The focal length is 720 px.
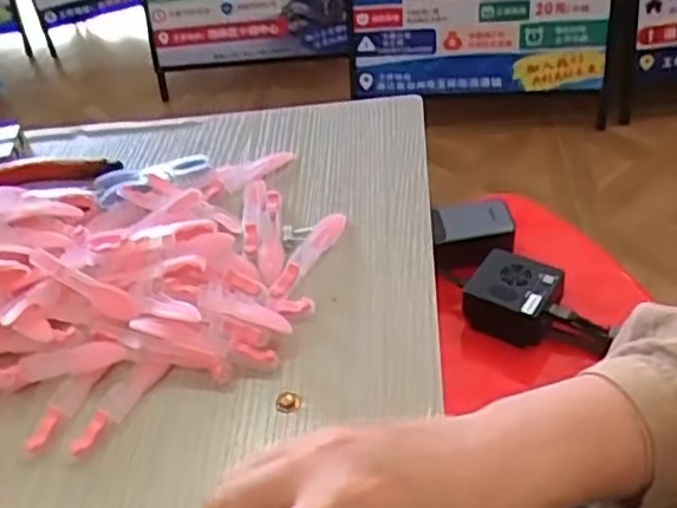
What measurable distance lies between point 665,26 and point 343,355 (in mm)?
2018

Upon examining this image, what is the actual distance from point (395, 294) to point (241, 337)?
8.5 centimetres

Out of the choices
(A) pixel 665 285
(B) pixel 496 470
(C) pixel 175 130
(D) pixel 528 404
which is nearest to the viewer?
(B) pixel 496 470

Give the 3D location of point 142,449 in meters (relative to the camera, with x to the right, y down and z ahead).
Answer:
(-0.095, 0.094, 0.344)

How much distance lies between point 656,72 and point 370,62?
843 millimetres

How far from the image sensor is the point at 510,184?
1.839 m

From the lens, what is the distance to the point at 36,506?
1.074 ft

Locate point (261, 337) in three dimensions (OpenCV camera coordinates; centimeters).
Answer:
(-3.9, 4.2, 36.6)

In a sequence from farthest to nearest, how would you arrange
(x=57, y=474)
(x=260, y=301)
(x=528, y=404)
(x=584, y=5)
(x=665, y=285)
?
(x=584, y=5), (x=665, y=285), (x=260, y=301), (x=57, y=474), (x=528, y=404)

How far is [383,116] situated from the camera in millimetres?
502

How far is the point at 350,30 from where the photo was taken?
2.222 meters

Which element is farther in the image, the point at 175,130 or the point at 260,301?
the point at 175,130

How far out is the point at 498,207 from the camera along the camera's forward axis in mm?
792

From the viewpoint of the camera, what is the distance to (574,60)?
197.2 centimetres

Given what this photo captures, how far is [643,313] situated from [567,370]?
0.372 metres

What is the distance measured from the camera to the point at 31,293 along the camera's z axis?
39.0cm

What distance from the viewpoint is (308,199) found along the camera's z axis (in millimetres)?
462

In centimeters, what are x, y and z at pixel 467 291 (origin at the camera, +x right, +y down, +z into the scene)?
(12.9, 3.7, 72.7)

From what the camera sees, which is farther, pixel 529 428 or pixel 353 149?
pixel 353 149

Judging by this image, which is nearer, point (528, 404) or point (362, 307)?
point (528, 404)

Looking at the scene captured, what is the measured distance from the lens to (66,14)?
2.610 m

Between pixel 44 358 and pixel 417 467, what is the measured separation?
8.48 inches

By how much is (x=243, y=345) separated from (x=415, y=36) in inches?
81.20
